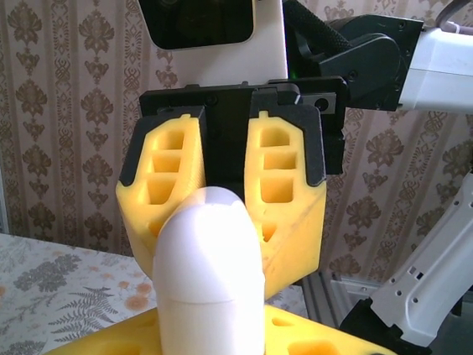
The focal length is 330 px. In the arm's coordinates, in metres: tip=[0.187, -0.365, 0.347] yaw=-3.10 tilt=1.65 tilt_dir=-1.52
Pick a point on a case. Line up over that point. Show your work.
Case: at (209, 284)
Where the gripper would land: below the image
Error right in the image ≈ -0.003 m
Error up in the image ≈ -0.027 m (measured parallel to the ground, though from here the point appears above the landing spot)
Image right, in the arm's axes = (cos(yaw), sin(yaw)) = (cos(-3.10), sin(-3.10)) = (-0.999, -0.042)
Image up, in the arm's axes = (-sin(yaw), cos(yaw)) = (0.042, -0.999)
Move = error right × image right + error up × image up = -0.003 × (-0.999, -0.042) + (-0.027) × (0.042, -0.999) = (0.002, 0.027) m
New position = tip + move = (0.187, -0.365) + (0.002, 0.027) = (0.189, -0.338) m
Distance to move = √(0.002² + 0.027²) = 0.027 m
Lined up to begin with (within 0.02 m)? 0.027 ≥ 0.02, so no
